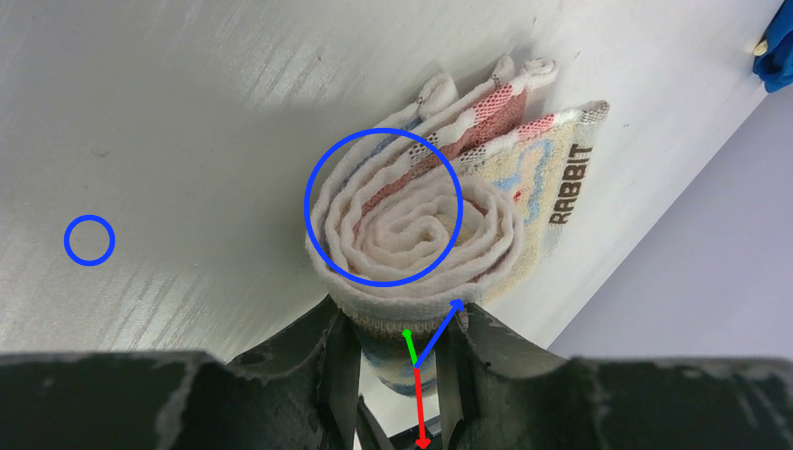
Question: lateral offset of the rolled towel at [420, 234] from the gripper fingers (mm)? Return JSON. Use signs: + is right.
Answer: {"right_mm": 7}

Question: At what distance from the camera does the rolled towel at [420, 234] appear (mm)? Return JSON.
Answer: {"result_mm": 116}

